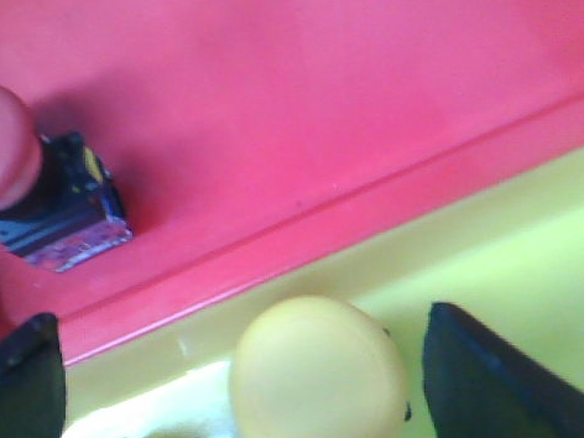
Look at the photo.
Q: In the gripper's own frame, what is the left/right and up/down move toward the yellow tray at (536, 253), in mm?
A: Right 94 millimetres, then down 20 millimetres
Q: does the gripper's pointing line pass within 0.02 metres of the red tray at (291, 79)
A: No
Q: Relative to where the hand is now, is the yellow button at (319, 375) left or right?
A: Right
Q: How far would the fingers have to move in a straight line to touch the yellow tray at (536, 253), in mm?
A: 129 millimetres
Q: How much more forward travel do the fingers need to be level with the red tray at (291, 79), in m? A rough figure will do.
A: 0.14 metres
